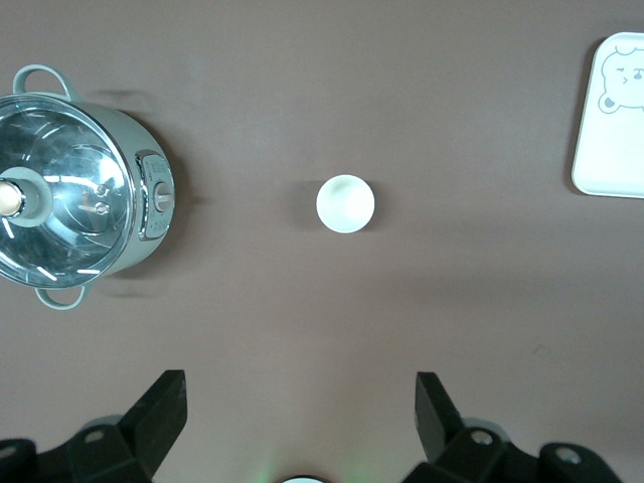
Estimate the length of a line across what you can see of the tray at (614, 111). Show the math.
True size ≈ 21.8 cm
Edge pixels: (607, 37), (607, 195)
Apparent size = 195 - 37 = 158 px
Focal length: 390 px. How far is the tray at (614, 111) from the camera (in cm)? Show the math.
Depth = focal length × true size / apparent size = 390 × 21.8 / 158 = 53.8 cm
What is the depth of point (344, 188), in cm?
53.5
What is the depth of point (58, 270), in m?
0.528
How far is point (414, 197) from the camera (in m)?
0.594
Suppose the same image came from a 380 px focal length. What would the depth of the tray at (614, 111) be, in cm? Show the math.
Depth = focal length × true size / apparent size = 380 × 21.8 / 158 = 52.4 cm
